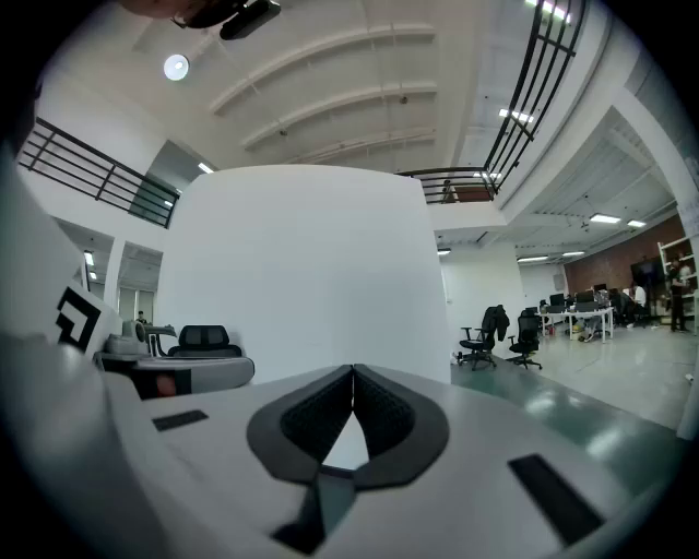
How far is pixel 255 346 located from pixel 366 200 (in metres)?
1.326

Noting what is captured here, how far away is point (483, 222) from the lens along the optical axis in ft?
7.063

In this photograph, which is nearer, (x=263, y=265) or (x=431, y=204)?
(x=263, y=265)

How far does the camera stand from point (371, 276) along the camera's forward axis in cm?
94.7

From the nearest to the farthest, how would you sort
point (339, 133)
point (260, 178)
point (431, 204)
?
point (260, 178)
point (431, 204)
point (339, 133)

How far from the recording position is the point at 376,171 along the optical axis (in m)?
1.060

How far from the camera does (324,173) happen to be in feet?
3.797

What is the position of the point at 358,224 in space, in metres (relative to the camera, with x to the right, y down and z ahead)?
(0.033, -0.392, 1.013)

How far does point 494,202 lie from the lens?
2103mm

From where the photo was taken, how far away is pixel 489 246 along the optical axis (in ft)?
10.251

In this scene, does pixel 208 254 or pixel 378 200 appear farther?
pixel 208 254

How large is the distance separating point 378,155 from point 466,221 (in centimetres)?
383.1

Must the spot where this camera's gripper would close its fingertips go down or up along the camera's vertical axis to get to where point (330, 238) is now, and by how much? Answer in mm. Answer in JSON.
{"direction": "up", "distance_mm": 360}

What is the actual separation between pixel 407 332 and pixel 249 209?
1652 millimetres

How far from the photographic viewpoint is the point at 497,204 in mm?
2045

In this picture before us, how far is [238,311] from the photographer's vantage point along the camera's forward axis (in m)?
1.158

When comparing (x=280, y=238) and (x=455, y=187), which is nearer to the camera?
(x=280, y=238)

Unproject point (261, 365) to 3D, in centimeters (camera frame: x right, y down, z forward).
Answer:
(-68.0, 59.1, 104.7)

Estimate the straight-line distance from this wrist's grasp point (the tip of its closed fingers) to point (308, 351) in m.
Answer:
0.989

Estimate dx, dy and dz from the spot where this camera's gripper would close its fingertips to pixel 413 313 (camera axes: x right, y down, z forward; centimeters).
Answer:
(33.5, 10.5, 75.6)

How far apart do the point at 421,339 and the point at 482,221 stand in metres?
2.553

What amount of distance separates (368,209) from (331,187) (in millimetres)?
368

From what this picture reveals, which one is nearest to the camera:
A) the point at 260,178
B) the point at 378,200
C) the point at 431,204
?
the point at 378,200

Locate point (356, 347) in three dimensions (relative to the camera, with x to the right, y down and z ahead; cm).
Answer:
(1.7, 36.3, 91.4)

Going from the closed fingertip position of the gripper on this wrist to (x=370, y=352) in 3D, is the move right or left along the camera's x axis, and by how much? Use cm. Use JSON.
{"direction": "right", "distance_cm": 10.4}

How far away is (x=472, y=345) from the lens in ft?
8.938

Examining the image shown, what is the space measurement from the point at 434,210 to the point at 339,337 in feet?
8.561
